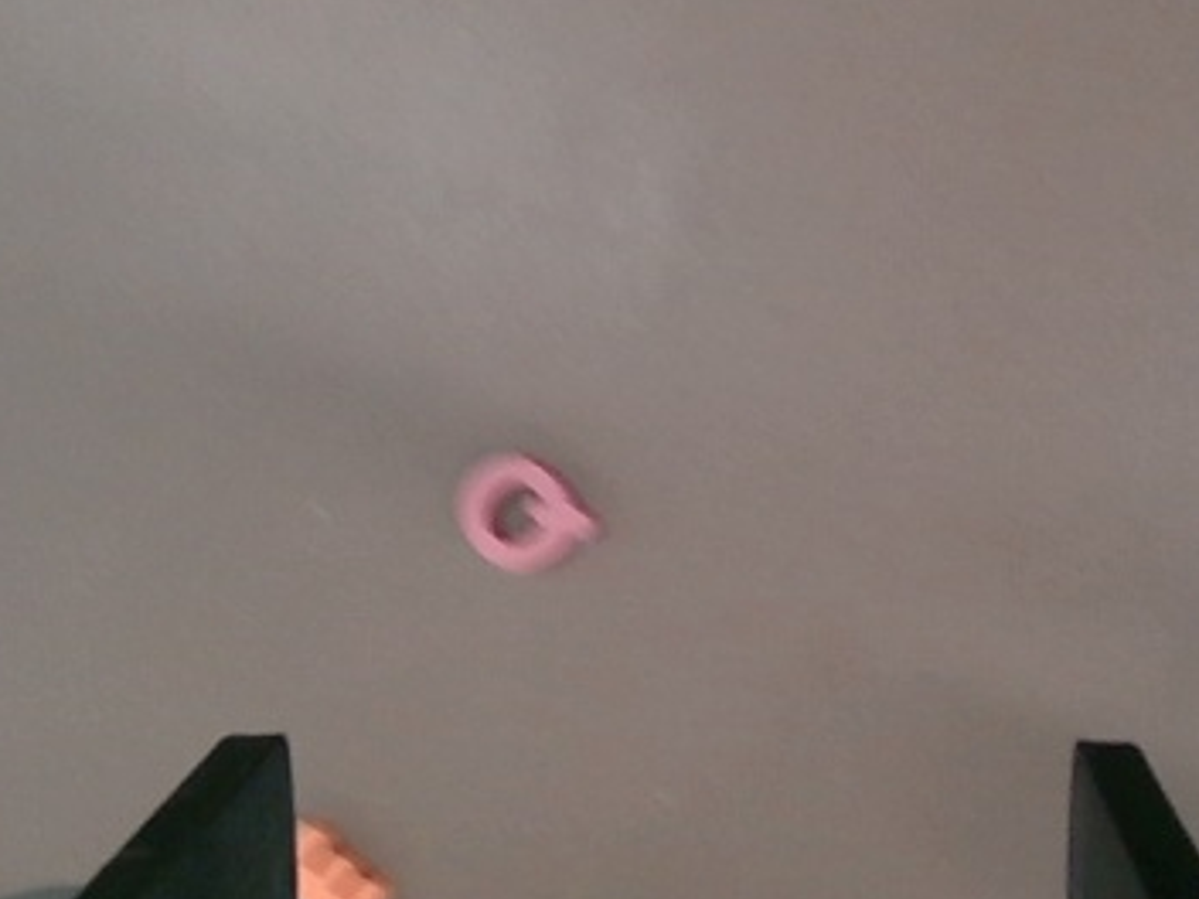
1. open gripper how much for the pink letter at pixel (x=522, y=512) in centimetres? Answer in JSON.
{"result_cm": 3.9}
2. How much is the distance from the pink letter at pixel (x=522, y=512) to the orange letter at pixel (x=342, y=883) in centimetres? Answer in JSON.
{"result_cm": 12.4}
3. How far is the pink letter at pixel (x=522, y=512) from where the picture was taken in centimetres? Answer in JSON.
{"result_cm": 39.9}
